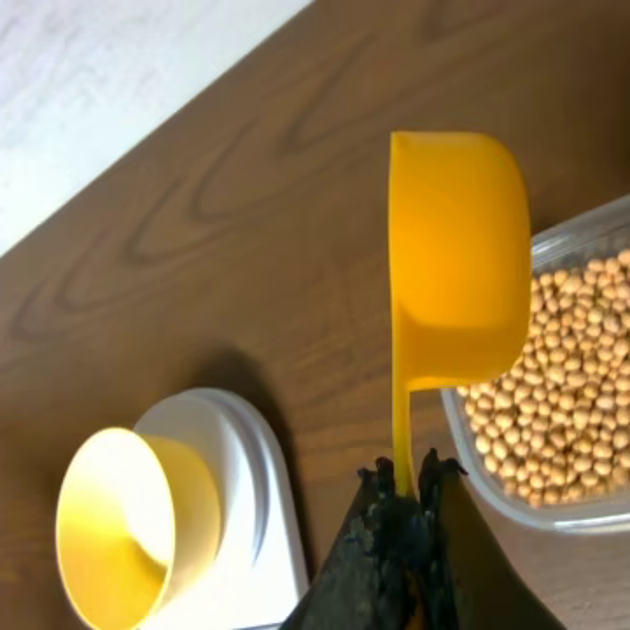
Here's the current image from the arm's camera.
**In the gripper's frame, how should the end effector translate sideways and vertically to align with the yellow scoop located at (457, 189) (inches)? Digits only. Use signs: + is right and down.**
0.4, -1.9

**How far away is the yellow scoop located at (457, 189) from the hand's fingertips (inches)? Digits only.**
2.3

